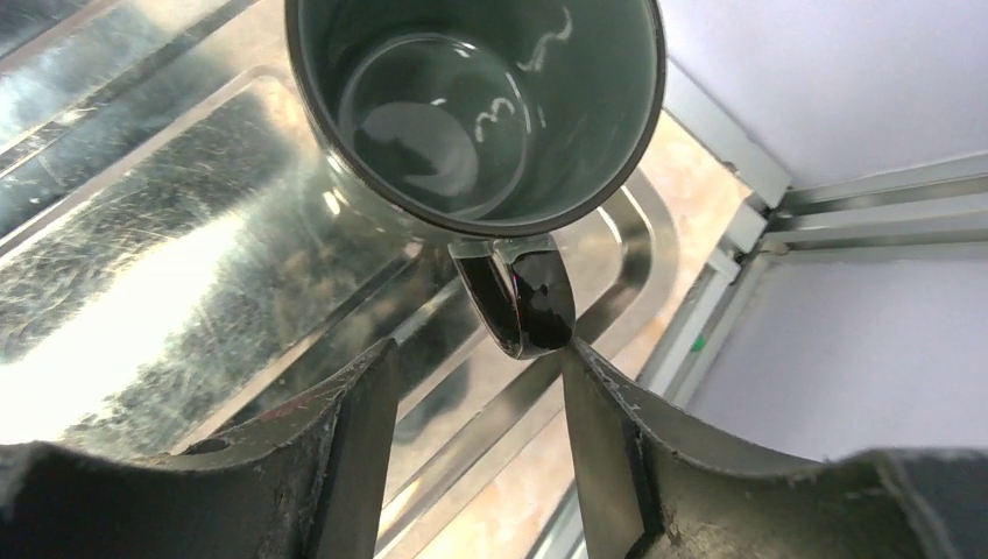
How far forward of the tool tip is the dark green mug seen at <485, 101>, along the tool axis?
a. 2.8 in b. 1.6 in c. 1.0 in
a.
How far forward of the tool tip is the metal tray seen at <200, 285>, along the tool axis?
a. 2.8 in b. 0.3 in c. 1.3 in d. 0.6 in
c.
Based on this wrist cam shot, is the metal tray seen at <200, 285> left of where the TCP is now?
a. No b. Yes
b.
